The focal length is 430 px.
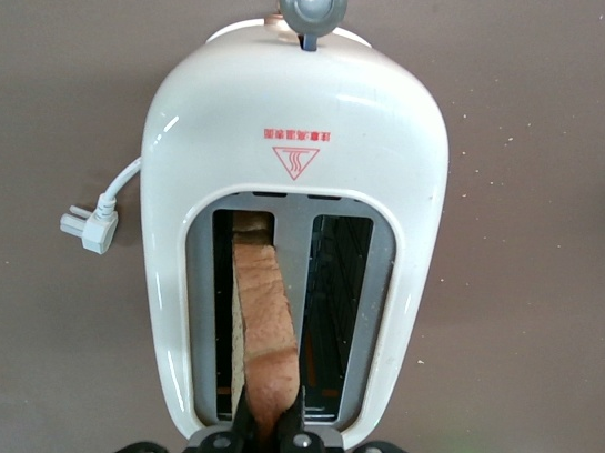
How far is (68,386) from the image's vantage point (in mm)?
422

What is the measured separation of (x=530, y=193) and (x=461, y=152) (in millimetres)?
73

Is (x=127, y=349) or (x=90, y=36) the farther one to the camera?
(x=127, y=349)

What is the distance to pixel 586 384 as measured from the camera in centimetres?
46.3

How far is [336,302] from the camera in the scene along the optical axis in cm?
20.9

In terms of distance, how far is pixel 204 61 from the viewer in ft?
0.498

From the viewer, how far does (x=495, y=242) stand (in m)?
0.373

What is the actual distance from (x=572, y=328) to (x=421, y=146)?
37.1 cm

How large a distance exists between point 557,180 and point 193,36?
0.978ft

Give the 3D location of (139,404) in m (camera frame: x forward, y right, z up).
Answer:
(0.438, -0.171, -0.186)

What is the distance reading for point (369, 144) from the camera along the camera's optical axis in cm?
15.7

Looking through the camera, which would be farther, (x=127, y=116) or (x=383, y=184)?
(x=127, y=116)

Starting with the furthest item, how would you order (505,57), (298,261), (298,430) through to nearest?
(505,57) → (298,261) → (298,430)

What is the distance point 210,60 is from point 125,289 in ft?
0.907

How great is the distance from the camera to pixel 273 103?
0.149 m

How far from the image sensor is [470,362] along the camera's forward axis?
43.7 centimetres

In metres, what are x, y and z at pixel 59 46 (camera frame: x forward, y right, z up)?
(0.283, -0.159, 0.118)
